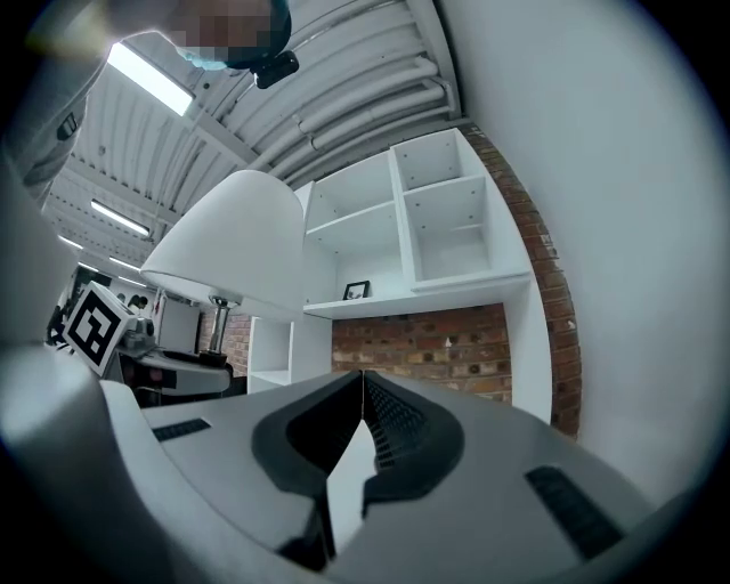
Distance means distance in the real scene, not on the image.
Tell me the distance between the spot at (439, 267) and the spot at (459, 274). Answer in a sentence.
The estimated distance from the spot at (459, 274) to the spot at (439, 267) is 7.9 cm.
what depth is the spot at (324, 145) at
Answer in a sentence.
The z-distance from the camera to the spot at (324, 145) is 106.6 cm.
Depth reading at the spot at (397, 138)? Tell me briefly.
The spot at (397, 138) sits 107.0 cm from the camera.
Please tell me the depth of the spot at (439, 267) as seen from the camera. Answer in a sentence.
From where the picture was taken, the spot at (439, 267) is about 64.2 cm away.
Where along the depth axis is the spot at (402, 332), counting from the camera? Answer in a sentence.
Judging by eye, the spot at (402, 332) is 70.1 cm from the camera.
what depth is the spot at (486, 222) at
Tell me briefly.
The spot at (486, 222) is at a depth of 49.6 cm.
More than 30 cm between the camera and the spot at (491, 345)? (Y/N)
Y
